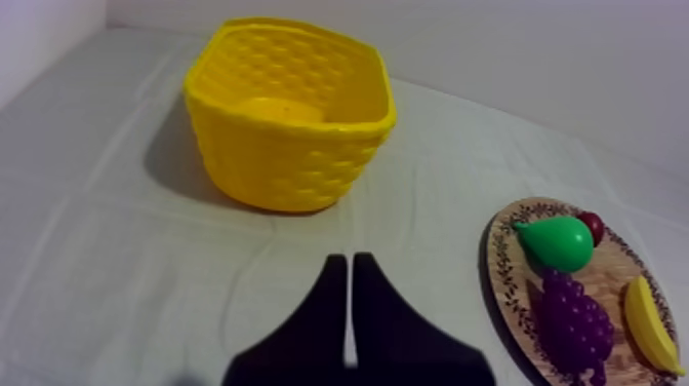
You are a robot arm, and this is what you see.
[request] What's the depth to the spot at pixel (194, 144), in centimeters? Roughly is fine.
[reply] 44 centimeters
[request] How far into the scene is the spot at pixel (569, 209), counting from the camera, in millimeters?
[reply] 503 millimeters
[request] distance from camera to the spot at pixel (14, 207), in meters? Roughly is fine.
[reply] 0.30 meters
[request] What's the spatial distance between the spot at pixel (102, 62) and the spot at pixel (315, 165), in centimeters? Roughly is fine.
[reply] 48 centimeters
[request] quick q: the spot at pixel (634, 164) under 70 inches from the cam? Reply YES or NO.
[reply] YES
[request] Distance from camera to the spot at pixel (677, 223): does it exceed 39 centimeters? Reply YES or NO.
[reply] YES
